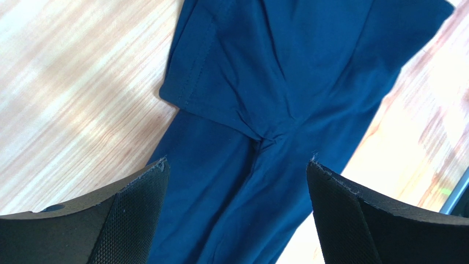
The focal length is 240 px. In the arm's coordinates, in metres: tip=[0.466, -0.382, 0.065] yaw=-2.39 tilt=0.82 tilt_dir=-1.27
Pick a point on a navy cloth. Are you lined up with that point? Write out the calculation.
Navy cloth: pixel (284, 65)
Spot straight below the gripper: (212, 149)
Offset right in the picture ≈ 0.063 m
Offset up in the picture ≈ 0.069 m
Picture right, in the arm's axes = (cos(yaw), sin(yaw)) = (cos(-2.39), sin(-2.39)) = (-0.731, -0.683)
Picture up, in the arm's axes = (-sin(yaw), cos(yaw)) = (0.683, -0.731)
Move = offset right × picture right + offset up × picture up = 0.063 × (-0.731, -0.683) + 0.069 × (0.683, -0.731) = (0.001, -0.093) m
New position = tip + move = (0.466, -0.382) + (0.001, -0.093) = (0.467, -0.475) m
Distance to move = √(0.001² + (-0.093)²) = 0.093 m
Lined up (within 0.02 m)? 0.093 ≥ 0.02, so no
